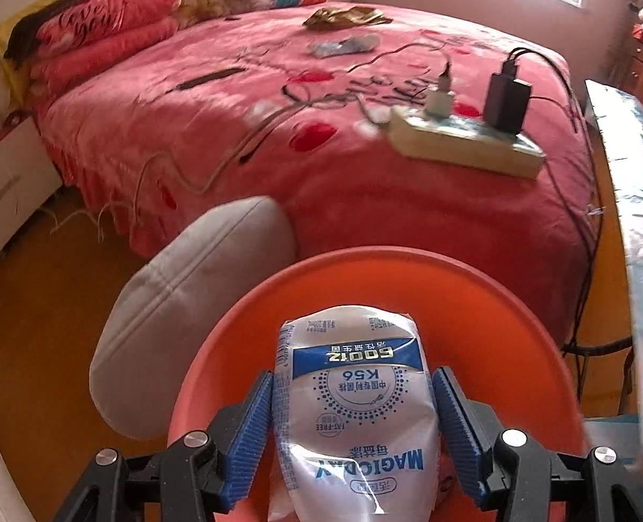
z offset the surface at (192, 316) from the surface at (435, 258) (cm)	5.8
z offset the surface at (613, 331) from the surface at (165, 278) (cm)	39.2
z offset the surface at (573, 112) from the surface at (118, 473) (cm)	37.4
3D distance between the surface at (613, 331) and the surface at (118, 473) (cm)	104.3
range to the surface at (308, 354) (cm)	11.0
